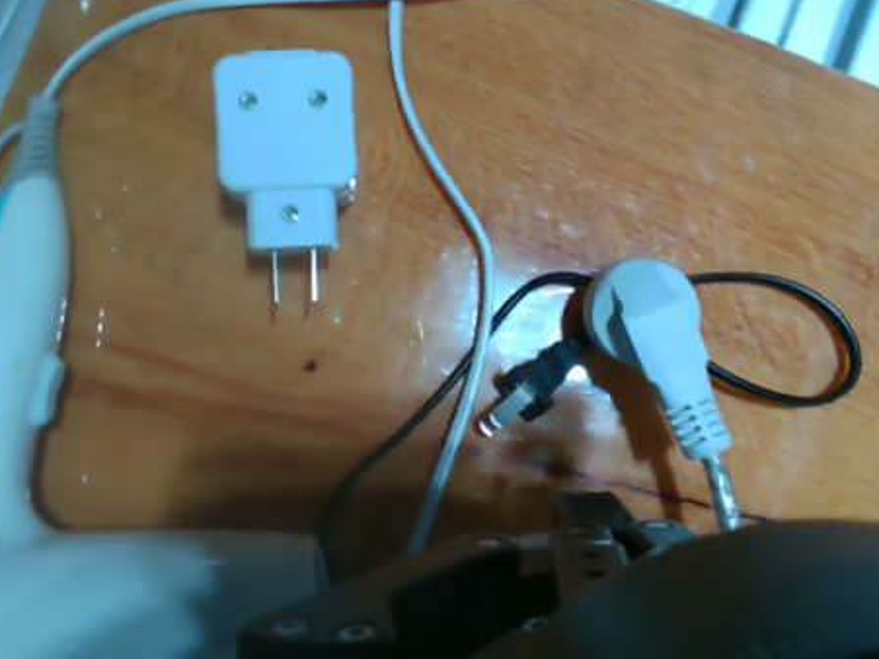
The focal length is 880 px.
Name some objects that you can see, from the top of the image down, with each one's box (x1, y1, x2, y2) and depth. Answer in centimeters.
1. white plug adapter: [212, 51, 359, 304]; 27.7 cm
2. white power plug: [585, 257, 741, 530]; 27.3 cm

